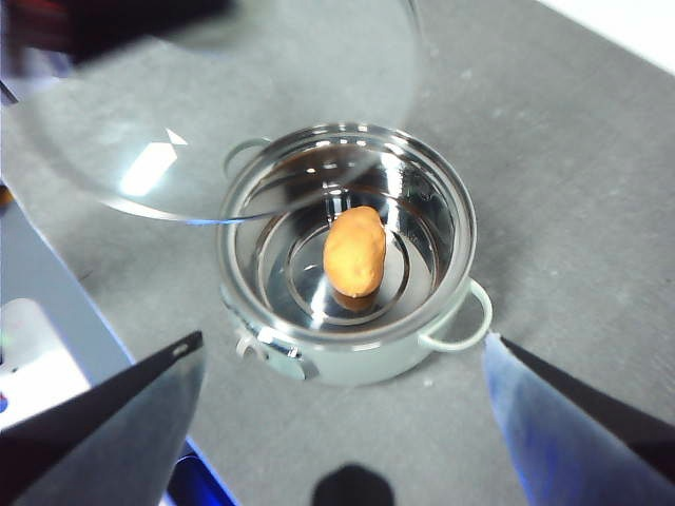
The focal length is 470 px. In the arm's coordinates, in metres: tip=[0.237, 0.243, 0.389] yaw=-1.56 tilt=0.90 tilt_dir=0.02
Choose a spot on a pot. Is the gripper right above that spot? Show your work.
Pot: at (369, 364)
Spot straight below the gripper: (343, 478)
Gap right in the picture ≈ 0.022 m
Gap up in the picture ≈ 0.080 m
Picture right, in the arm's axes = (cos(yaw), sin(yaw)) = (cos(-1.56), sin(-1.56)) = (0.011, -1.000)
Picture up, in the arm's axes = (-sin(yaw), cos(yaw)) = (1.000, 0.011)
Move = gap right × picture right + gap up × picture up = 0.022 × (0.011, -1.000) + 0.080 × (1.000, 0.011) = (0.080, -0.021) m
New position = tip + move = (0.237, 0.243) + (0.080, -0.021) = (0.317, 0.222) m
Distance to move = √(0.080² + (-0.021)²) = 0.083 m
Lined up (within 0.02 m)? 0.083 ≥ 0.02, so no
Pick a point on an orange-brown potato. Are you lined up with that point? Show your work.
Orange-brown potato: at (354, 251)
Spot straight below the gripper: (343, 478)
Gap right in the picture ≈ 0.009 m
Gap up in the picture ≈ 0.183 m
Picture right, in the arm's axes = (cos(yaw), sin(yaw)) = (cos(-1.56), sin(-1.56)) = (0.011, -1.000)
Picture up, in the arm's axes = (-sin(yaw), cos(yaw)) = (1.000, 0.011)
Move = gap right × picture right + gap up × picture up = 0.009 × (0.011, -1.000) + 0.183 × (1.000, 0.011) = (0.183, -0.007) m
New position = tip + move = (0.237, 0.243) + (0.183, -0.007) = (0.420, 0.236) m
Distance to move = √(0.183² + (-0.007)²) = 0.183 m
Lined up (within 0.02 m)? 0.183 ≥ 0.02, so no
